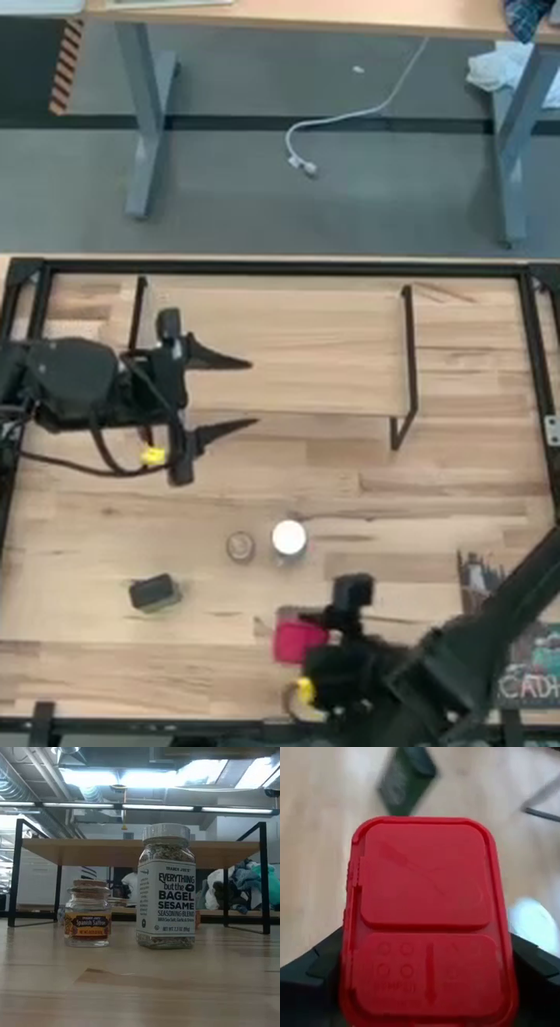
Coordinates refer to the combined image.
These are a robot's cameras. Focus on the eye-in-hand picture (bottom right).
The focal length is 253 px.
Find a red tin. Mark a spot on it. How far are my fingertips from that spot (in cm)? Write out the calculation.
Where the fingertips would meet: at (419, 927), depth ~ 10.9 cm
Red tin: at (425, 918), depth ~ 7.2 cm
Ahead = object depth - fingertip depth = 7.2 - 10.9 = -3.7 cm
Right of the fingertips ~ -0.2 cm
Down from the fingertips ~ -0.9 cm
Straight-line distance = sqrt(ahead**2 + right**2 + down**2) = sqrt((-3.7)**2 + (-0.2)**2 + (-0.9)**2) = 3.8 cm
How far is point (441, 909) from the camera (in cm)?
7.3
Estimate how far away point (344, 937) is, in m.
0.07
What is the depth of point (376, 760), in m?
0.35
